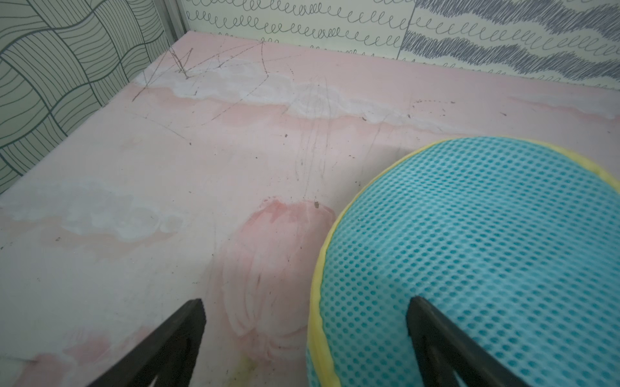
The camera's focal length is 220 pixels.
[INFO] fingertip distance (the teal laundry bag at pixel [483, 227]): 9.6 centimeters.
